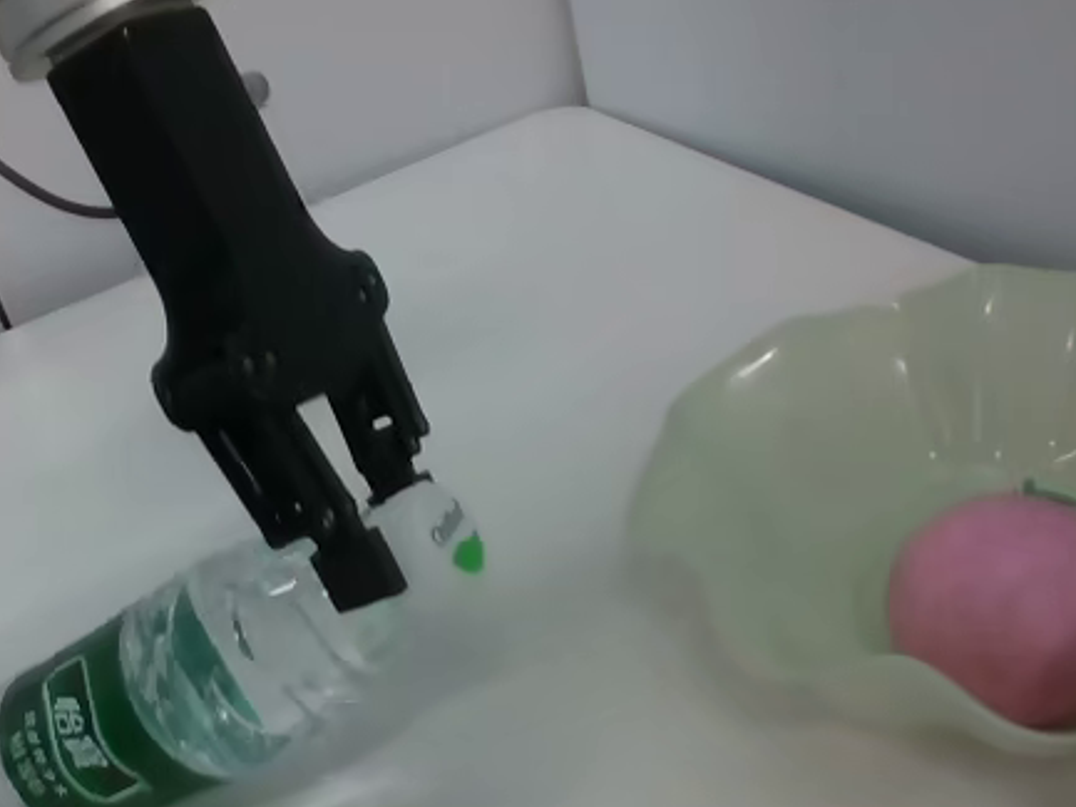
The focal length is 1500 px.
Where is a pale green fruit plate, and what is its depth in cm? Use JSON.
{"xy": [798, 463], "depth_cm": 50.0}
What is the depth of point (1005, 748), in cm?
38.4
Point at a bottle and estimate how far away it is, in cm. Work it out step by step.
Pixel: (229, 666)
Endpoints: (165, 583), (276, 760)
Apparent size = sqrt((276 - 165)^2 + (760 - 583)^2) = 209 px
Actual size: about 5.6 cm
Depth = focal length * actual size / apparent size = 1500 * 5.6 / 209 = 40.2 cm
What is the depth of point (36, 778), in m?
0.423
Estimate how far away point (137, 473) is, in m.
0.667
